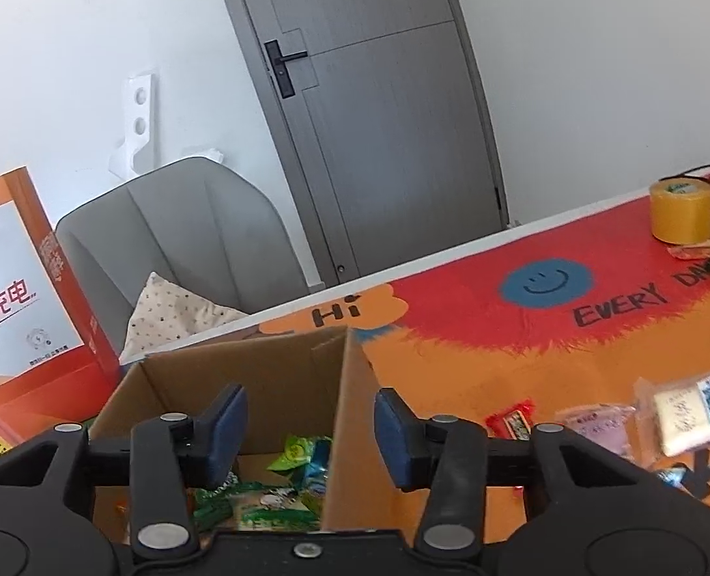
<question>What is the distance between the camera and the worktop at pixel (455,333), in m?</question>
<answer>Approximately 0.424 m.</answer>
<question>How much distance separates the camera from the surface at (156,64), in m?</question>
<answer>Approximately 1.609 m.</answer>
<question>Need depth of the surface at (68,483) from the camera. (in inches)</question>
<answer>Approximately 2.5 in.</answer>
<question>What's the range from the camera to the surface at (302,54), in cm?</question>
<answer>Approximately 169.1 cm.</answer>
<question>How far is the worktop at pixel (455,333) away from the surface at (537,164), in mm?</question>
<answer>Approximately 1389 mm.</answer>
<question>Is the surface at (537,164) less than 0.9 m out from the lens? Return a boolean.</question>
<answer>False</answer>
